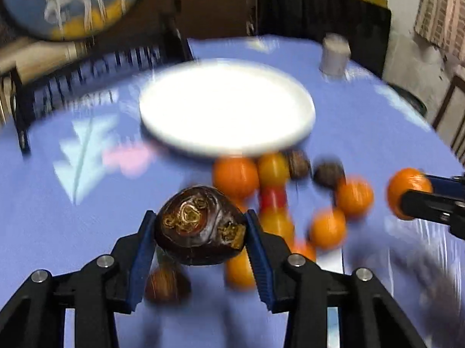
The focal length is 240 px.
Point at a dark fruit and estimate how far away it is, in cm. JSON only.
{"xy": [199, 226], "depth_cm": 10.5}
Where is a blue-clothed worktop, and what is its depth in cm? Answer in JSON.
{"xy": [14, 212], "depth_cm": 22.7}
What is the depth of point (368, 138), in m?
0.306
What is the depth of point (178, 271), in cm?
17.5
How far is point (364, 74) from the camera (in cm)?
47.3
